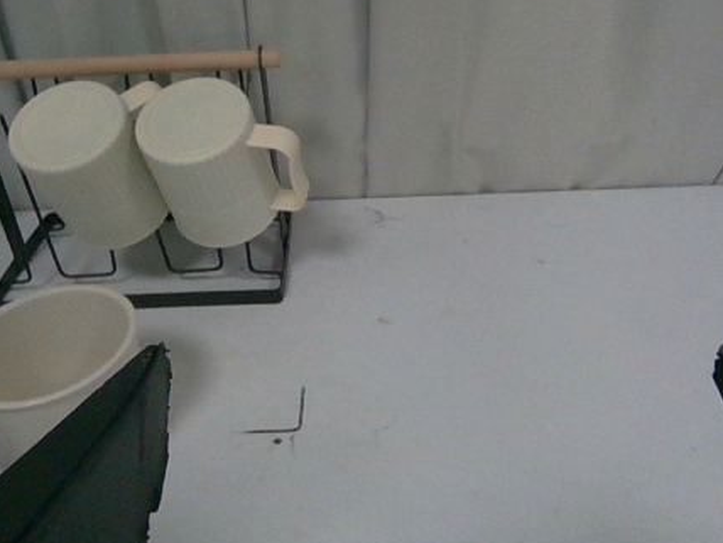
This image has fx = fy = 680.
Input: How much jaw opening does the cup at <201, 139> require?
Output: Maybe 8.9 cm.
